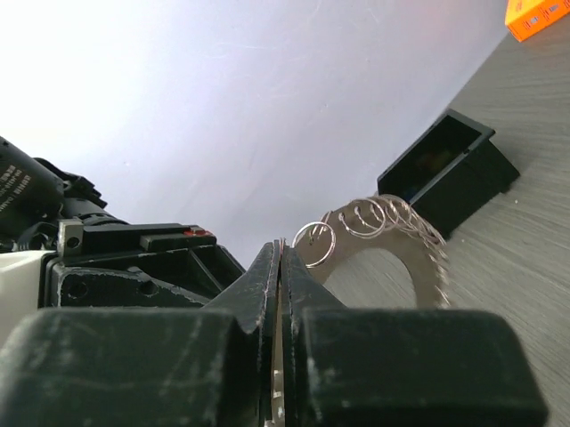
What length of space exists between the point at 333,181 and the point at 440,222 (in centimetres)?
32.9

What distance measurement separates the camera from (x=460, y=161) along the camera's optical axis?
0.395 metres

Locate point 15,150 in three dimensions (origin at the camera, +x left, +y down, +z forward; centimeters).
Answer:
(17.0, -3.9, 21.7)

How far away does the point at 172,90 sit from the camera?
2.096ft

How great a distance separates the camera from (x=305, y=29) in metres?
0.648

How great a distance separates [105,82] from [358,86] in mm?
473

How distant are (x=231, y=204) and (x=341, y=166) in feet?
0.803

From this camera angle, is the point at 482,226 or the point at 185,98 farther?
the point at 185,98

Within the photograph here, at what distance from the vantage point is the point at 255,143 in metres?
0.695

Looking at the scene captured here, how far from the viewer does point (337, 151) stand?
72.7 centimetres

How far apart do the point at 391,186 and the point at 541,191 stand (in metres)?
0.196

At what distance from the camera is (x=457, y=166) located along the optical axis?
398 mm

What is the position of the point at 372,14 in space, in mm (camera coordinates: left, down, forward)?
(-164, -378, 658)

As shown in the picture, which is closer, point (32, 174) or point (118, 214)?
point (32, 174)

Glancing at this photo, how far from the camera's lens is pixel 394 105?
28.23 inches

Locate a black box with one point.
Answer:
(445,165)

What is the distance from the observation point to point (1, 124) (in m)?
0.602

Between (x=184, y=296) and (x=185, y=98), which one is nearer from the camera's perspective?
(x=184, y=296)
